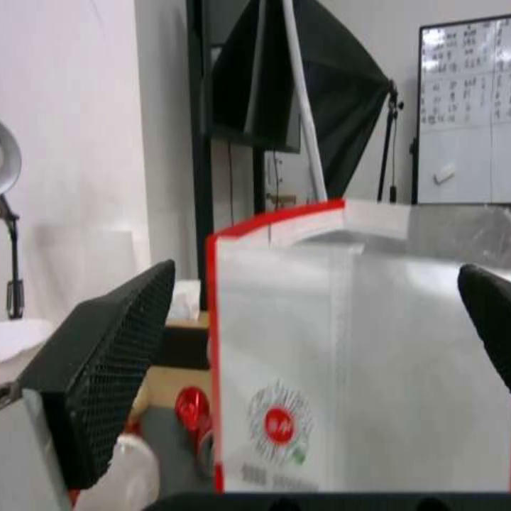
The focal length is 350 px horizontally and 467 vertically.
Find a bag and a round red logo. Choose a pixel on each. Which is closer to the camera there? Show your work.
Bag: at (370, 384), depth: about 20.1 cm
Round red logo: at (277, 426), depth: about 22.2 cm
Depths: 20.1 < 22.2
Closer to the camera: bag
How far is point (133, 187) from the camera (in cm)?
84.4
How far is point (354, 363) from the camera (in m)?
0.202
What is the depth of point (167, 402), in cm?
66.5
